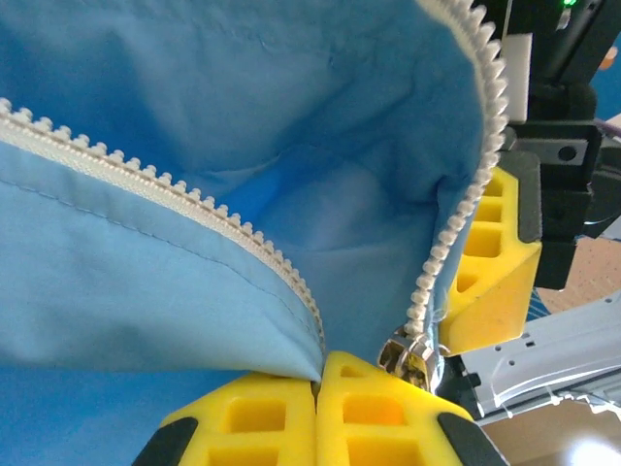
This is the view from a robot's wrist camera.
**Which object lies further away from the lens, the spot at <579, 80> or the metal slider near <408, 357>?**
spot at <579, 80>

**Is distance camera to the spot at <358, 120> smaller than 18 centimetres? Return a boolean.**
True

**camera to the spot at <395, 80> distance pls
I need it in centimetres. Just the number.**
9.6

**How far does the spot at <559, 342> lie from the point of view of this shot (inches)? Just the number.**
14.3

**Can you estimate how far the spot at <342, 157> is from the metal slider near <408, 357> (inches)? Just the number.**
2.5

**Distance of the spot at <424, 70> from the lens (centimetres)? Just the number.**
8.9

